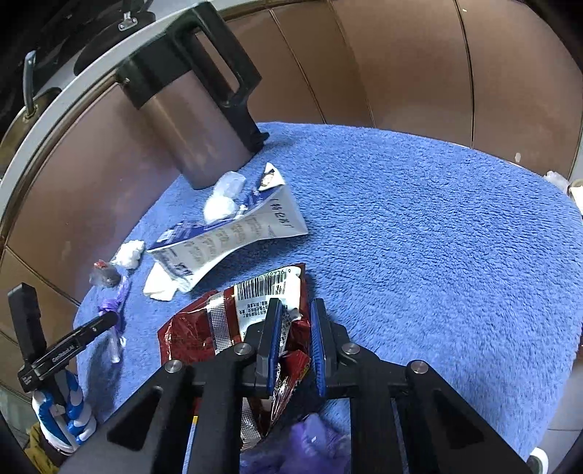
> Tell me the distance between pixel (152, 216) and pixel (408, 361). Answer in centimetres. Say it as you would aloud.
forty-three centimetres
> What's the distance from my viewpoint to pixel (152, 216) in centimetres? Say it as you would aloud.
thirty-five centimetres
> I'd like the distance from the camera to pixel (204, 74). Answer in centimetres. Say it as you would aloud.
twenty centimetres
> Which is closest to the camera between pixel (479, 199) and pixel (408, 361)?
pixel (408, 361)
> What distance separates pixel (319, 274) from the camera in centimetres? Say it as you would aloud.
fifteen centimetres
